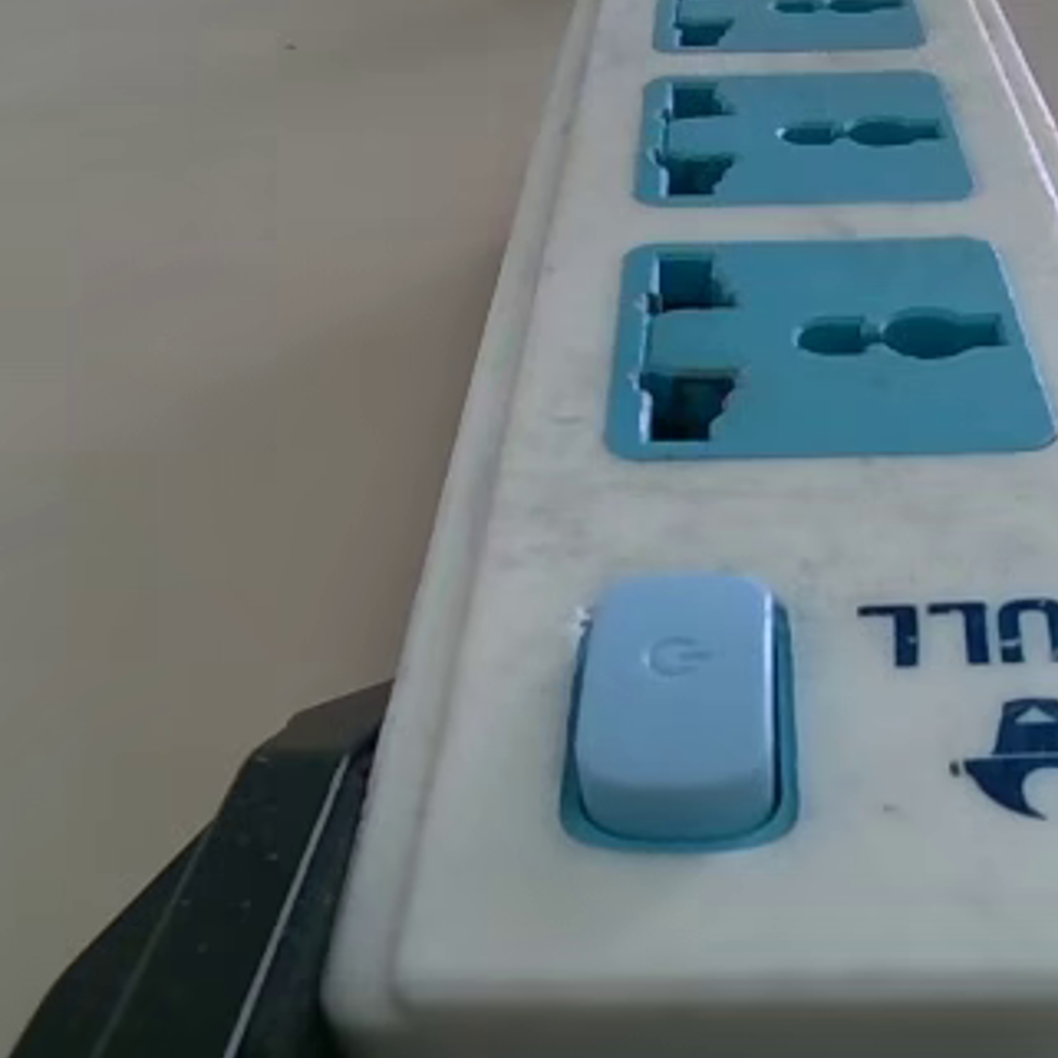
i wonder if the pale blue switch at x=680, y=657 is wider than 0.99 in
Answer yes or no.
No
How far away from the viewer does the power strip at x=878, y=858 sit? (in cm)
6.7 cm
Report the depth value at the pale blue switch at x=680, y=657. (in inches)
2.9 in
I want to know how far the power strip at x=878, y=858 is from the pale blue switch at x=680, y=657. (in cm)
1.6 cm
